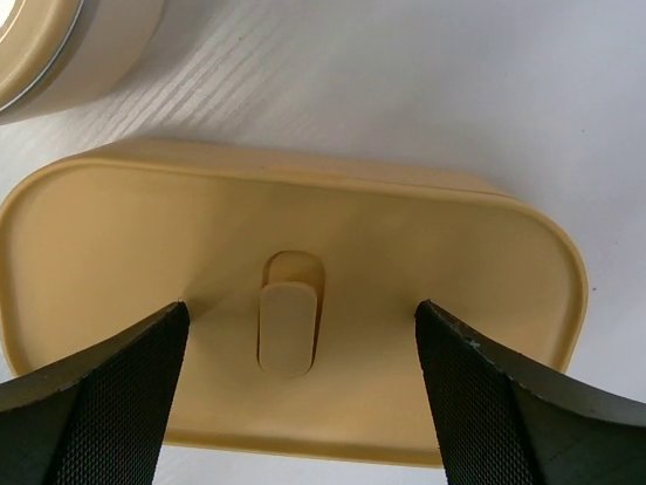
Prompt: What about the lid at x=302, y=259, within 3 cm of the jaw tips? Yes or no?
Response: Yes

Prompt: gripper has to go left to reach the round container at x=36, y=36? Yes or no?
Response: Yes

